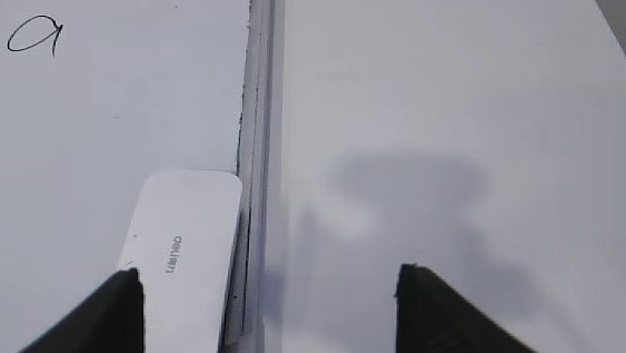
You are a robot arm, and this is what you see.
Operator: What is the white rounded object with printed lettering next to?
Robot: It is next to the long grey strip that runs up the middle of the view.
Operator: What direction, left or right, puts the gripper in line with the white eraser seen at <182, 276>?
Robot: left
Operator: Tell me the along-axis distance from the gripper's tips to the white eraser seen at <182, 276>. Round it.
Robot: ~15 cm
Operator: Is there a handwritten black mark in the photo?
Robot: Yes, there is.
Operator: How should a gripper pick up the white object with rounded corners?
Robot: Grip it gently by its two long sides, leaving room for a finger between it and whatever is beside it, then lift straight up.
